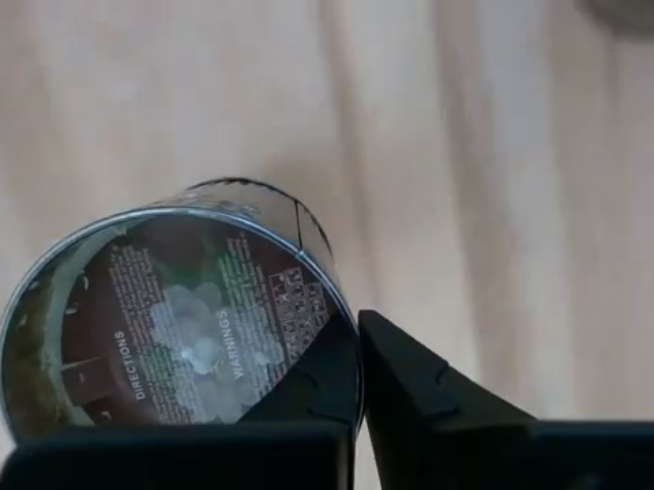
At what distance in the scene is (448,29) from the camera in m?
0.190

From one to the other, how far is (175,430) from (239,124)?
0.622ft

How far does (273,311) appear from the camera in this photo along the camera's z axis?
0.120 meters

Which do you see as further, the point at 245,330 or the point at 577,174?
the point at 577,174

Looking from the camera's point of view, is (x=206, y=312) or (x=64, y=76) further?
(x=64, y=76)

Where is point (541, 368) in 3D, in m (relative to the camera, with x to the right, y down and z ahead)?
(0.107, 0.062, 0.223)

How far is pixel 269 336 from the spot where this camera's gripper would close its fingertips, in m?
0.025

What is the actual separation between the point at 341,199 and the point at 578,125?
107mm

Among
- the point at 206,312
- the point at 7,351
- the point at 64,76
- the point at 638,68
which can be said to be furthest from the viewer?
the point at 64,76

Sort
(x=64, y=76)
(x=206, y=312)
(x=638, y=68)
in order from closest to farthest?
(x=206, y=312), (x=638, y=68), (x=64, y=76)

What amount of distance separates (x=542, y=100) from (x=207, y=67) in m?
0.150

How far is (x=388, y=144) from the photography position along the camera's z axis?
0.668ft

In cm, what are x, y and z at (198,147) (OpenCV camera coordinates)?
(-6.3, -4.7, 21.3)

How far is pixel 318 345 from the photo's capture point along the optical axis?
0.278ft

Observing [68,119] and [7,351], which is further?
[68,119]

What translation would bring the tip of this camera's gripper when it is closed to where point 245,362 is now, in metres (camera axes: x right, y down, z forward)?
(-0.028, 0.013, 0.013)

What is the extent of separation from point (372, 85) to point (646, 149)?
121 mm

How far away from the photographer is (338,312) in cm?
10.1

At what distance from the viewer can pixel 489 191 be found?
0.670 feet

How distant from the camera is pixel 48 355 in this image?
4.34 inches

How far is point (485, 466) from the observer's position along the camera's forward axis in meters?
0.043

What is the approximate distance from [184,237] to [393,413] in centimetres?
7.1

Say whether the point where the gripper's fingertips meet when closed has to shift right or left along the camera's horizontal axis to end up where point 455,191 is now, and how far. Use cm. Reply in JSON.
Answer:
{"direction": "right", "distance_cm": 5.3}

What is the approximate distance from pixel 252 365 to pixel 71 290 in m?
0.053

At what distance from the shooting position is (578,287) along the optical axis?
21.1 centimetres

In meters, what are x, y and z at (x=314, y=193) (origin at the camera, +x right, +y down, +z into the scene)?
(-0.006, -0.024, 0.212)

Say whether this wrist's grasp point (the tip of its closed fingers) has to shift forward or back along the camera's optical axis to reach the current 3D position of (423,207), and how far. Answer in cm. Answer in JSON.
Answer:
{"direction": "forward", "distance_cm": 9.9}
